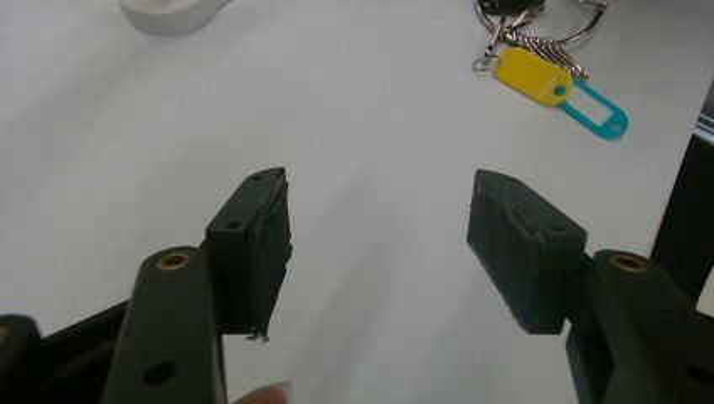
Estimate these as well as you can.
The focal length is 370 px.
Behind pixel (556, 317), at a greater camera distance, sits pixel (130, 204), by 9.7 cm.
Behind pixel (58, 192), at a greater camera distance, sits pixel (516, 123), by 4.1 cm.
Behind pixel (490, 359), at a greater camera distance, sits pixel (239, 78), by 6.0 cm.
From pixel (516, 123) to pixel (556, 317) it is 16.4 cm.
